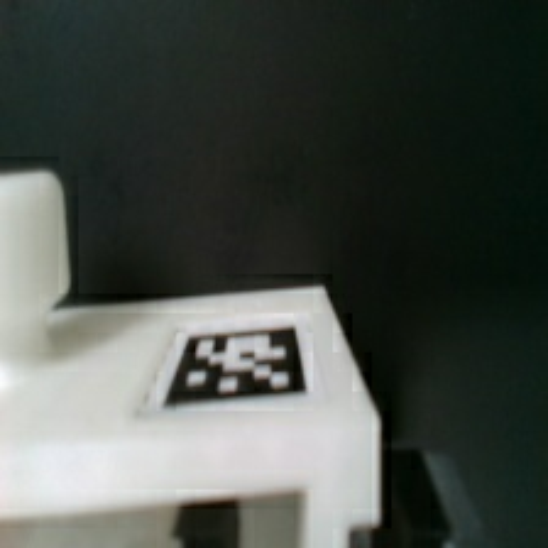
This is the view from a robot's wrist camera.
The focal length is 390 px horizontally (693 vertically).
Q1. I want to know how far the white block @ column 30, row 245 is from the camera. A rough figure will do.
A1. 7 cm

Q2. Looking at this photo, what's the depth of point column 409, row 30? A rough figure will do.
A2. 8 cm

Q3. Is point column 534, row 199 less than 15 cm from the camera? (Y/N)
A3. Y

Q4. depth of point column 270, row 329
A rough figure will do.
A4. 8 cm

